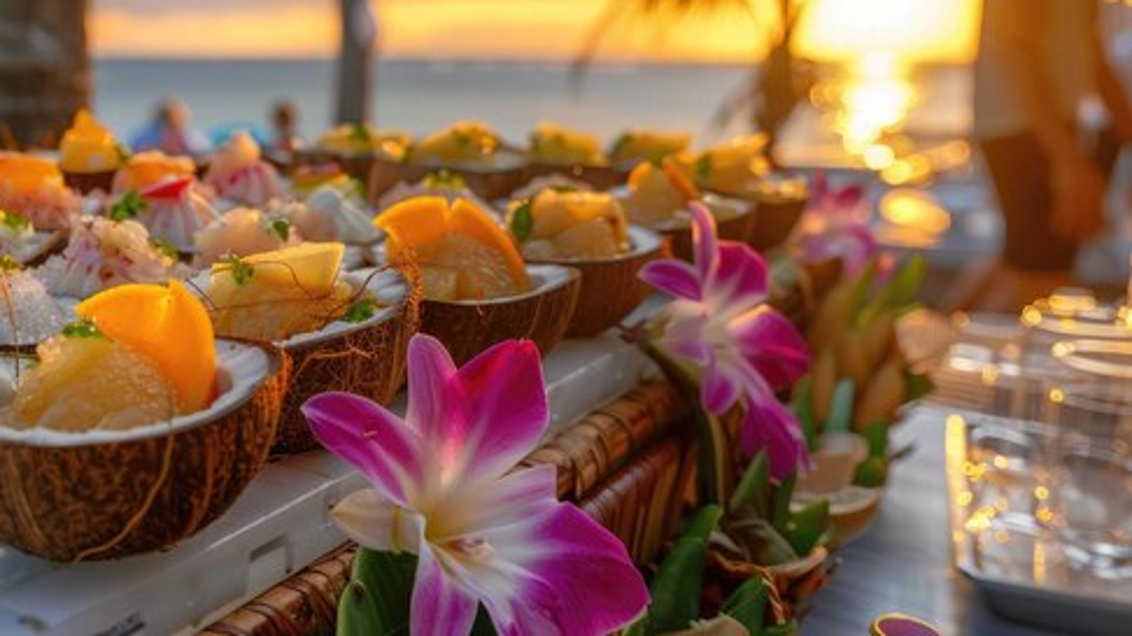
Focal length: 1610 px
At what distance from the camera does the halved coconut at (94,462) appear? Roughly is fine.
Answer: about 45 cm
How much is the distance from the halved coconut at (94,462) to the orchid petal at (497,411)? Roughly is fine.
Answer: about 12 cm
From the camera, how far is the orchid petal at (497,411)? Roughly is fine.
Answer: about 47 cm
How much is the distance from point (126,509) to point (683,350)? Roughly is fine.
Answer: about 31 cm
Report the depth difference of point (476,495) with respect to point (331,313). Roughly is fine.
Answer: about -10 cm
